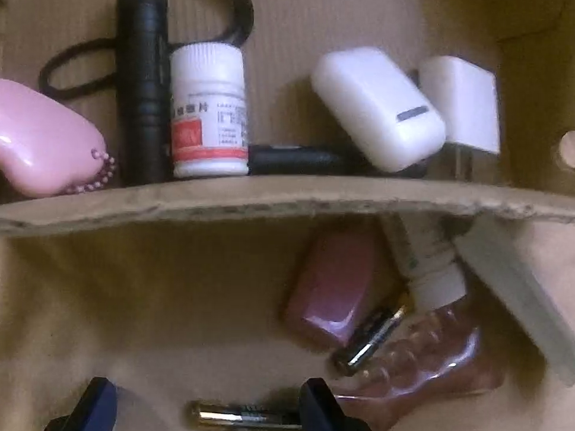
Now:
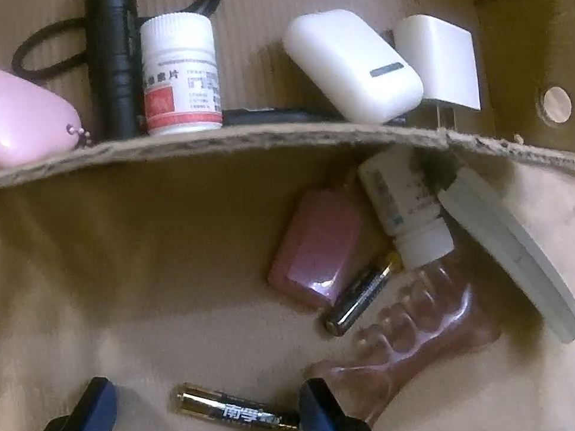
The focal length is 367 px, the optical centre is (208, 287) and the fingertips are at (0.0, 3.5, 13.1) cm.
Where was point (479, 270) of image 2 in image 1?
[487, 316]
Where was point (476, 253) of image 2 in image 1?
[485, 298]
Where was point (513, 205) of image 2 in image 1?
[524, 247]
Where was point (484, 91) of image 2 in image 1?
[503, 134]
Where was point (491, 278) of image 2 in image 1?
[498, 323]
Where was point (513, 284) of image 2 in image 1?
[519, 328]
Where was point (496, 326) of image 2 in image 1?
[499, 370]
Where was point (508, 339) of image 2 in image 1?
[511, 381]
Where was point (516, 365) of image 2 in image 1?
[517, 407]
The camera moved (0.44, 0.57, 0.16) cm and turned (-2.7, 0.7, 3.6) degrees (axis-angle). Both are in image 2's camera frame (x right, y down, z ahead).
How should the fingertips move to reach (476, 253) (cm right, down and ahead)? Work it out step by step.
Same point in image 1: (485, 298)
Lens distortion: too large to triangulate
Depth ≈ 13.7 cm
Right of the camera ≈ 12.5 cm
Down from the camera ≈ -1.6 cm
From the fingertips = (right, down, depth) − fingertips = (12.5, -1.6, 13.7) − (0.0, 3.5, 13.1) = (12.5, -5.1, 0.6) cm
Between the fingers? no
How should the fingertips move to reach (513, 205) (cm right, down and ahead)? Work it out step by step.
Same point in image 1: (524, 247)
Lens distortion: too large to triangulate
Depth ≈ 14.5 cm
Right of the camera ≈ 16.7 cm
Down from the camera ≈ -4.5 cm
From the fingertips = (right, down, depth) − fingertips = (16.7, -4.5, 14.5) − (0.0, 3.5, 13.1) = (16.7, -8.0, 1.4) cm
Between the fingers? no
